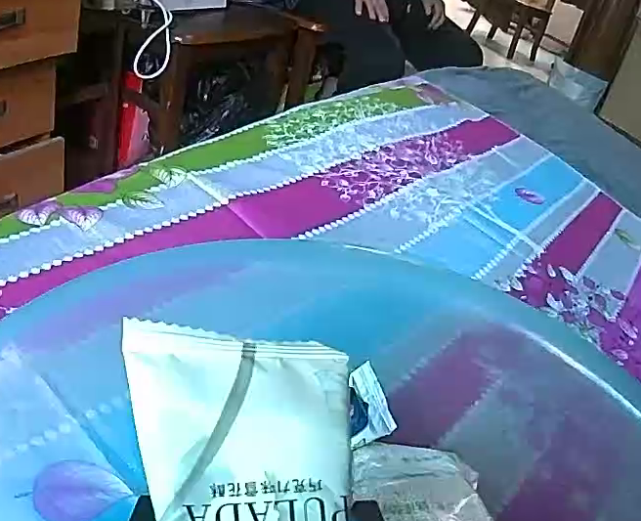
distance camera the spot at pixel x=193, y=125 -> 136.7 centimeters
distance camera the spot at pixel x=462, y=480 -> 25.7 centimeters
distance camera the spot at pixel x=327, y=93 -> 159.9 centimeters
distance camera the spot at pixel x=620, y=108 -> 155.2 centimeters
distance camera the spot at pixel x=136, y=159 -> 145.9 centimeters
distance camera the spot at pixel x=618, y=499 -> 25.5 centimeters
